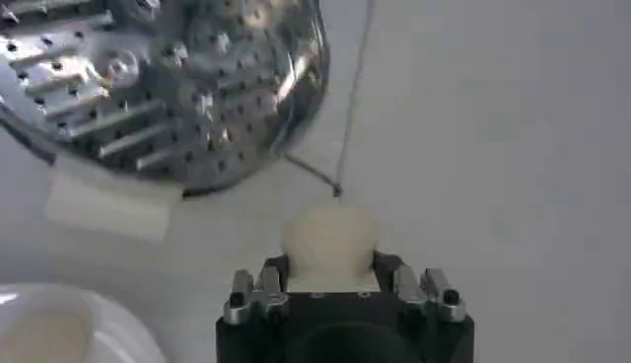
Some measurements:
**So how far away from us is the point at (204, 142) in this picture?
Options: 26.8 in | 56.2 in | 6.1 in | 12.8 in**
12.8 in

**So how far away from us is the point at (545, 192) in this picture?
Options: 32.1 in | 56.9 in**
32.1 in

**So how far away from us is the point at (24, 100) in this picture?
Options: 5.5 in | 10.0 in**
10.0 in

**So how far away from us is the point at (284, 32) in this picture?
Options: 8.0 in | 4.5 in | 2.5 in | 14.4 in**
14.4 in

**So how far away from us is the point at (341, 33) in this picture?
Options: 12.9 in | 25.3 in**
25.3 in

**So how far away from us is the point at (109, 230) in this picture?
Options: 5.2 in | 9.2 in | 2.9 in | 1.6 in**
9.2 in

